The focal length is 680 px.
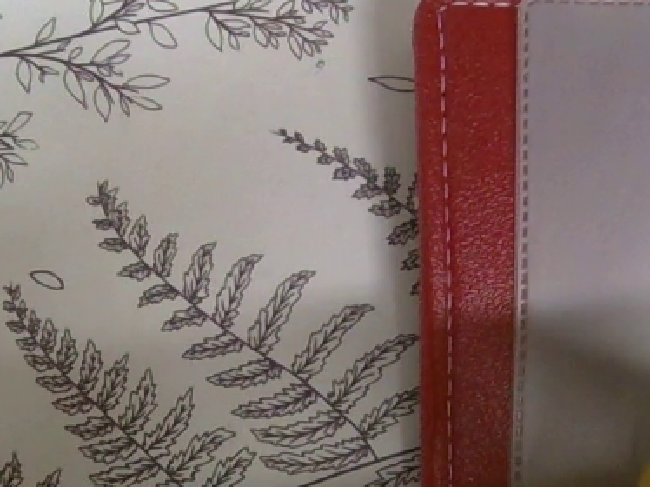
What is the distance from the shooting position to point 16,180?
9.9 cm

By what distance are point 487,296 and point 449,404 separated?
0.016 m

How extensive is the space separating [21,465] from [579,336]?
0.081m

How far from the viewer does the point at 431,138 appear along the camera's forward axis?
9.3cm

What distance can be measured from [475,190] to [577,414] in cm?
3.4

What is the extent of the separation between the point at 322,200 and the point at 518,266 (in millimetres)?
29

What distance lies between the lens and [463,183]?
0.307 ft

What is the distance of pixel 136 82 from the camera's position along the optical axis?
0.101 metres

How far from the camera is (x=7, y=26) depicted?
101 mm

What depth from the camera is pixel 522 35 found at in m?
0.094

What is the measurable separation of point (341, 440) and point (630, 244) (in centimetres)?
4.9

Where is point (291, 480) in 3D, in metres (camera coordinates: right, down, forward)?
(-0.005, 0.034, 0.096)

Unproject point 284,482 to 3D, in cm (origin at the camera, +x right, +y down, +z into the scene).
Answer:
(-0.6, 3.4, 9.6)

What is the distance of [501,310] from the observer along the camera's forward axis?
0.310 ft

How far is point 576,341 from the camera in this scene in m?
0.095

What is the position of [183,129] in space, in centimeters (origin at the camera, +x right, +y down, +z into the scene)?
(-2.1, -1.7, 10.1)

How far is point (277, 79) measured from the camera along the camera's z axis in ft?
0.337

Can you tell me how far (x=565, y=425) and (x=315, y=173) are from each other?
0.050 meters
